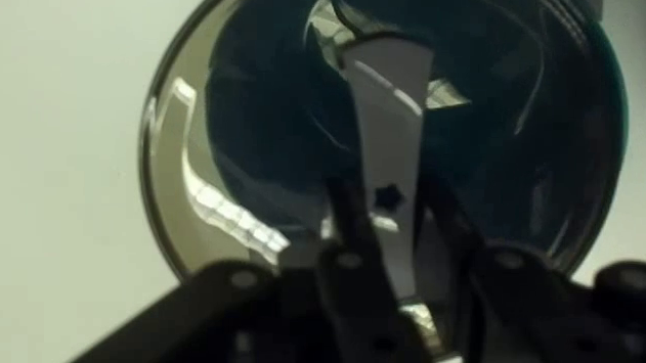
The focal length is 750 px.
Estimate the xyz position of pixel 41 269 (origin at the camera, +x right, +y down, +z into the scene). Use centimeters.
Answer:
(-14.3, 4.5, 37.3)

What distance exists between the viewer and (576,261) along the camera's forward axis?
0.683 feet

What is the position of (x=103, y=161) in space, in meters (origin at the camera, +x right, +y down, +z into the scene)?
(-0.100, -0.009, 0.336)

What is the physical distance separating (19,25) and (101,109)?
51mm

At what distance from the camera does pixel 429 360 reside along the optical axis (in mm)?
98

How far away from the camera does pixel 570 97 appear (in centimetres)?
19.8

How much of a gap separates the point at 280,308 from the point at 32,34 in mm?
239

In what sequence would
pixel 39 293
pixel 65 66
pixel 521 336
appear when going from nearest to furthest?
pixel 521 336 → pixel 65 66 → pixel 39 293

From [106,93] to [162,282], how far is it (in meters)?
0.100

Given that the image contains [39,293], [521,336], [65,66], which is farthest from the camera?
[39,293]

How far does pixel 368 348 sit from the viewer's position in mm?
99

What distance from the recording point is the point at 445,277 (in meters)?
0.142

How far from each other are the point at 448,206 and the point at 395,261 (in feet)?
0.070

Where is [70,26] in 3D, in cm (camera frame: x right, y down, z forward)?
(-10.7, -6.6, 30.7)

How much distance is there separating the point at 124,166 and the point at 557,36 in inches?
8.20

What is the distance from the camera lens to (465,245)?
0.138m

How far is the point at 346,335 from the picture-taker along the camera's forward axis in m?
0.101

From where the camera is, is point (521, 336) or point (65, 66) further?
point (65, 66)

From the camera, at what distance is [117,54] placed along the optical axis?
0.309 meters

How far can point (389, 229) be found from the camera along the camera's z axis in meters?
0.165
